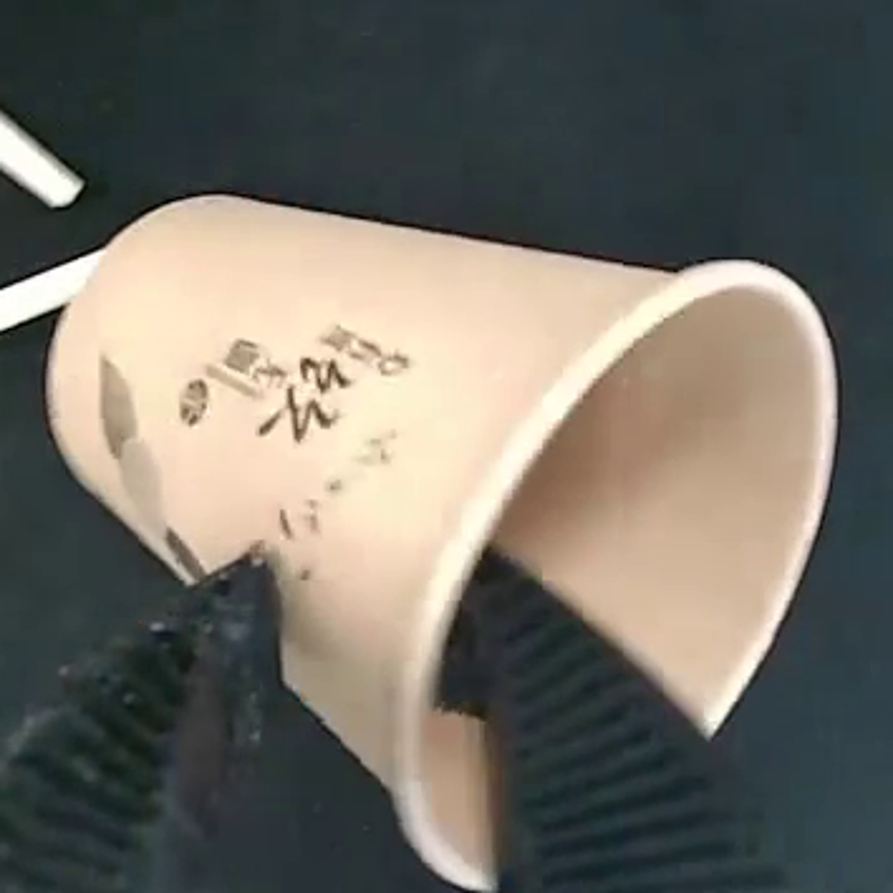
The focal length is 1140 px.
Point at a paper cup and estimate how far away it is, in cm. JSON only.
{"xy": [271, 334], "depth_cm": 14.1}
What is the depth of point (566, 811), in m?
0.093
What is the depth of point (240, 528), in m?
0.135
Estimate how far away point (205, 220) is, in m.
0.171
